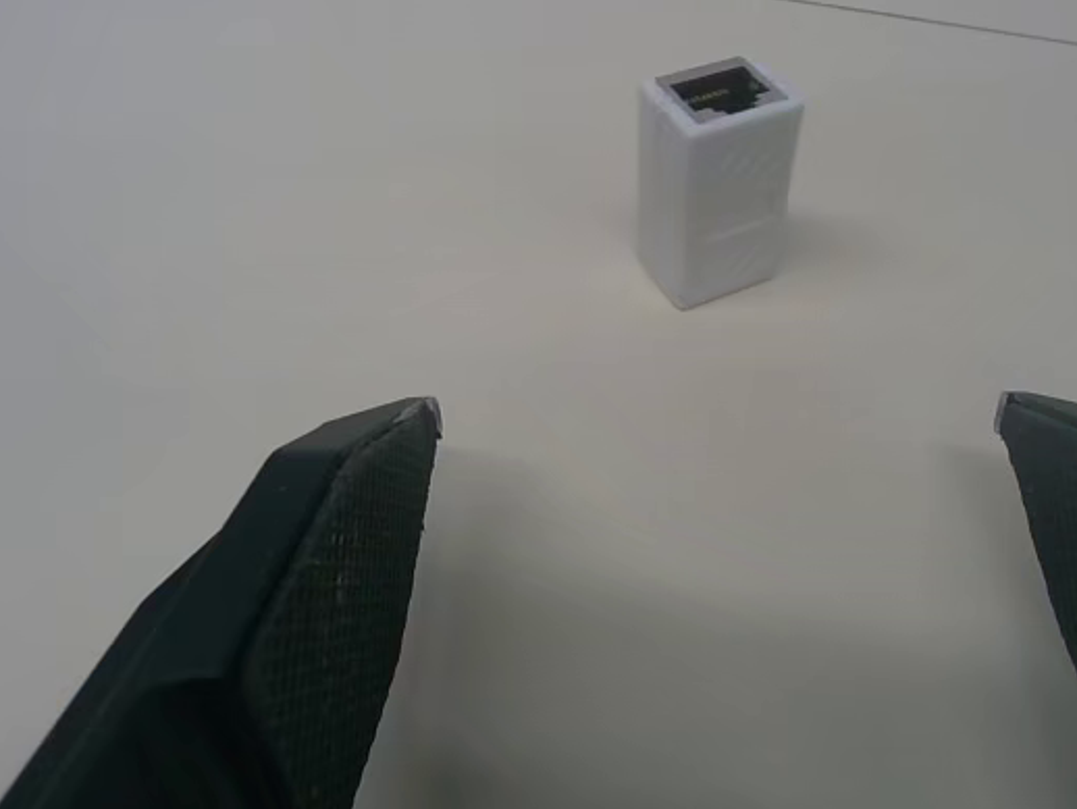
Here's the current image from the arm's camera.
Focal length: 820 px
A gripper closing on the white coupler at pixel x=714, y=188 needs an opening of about 23mm.
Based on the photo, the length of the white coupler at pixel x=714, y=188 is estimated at 36mm.
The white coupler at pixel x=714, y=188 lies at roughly 117mm from the camera.
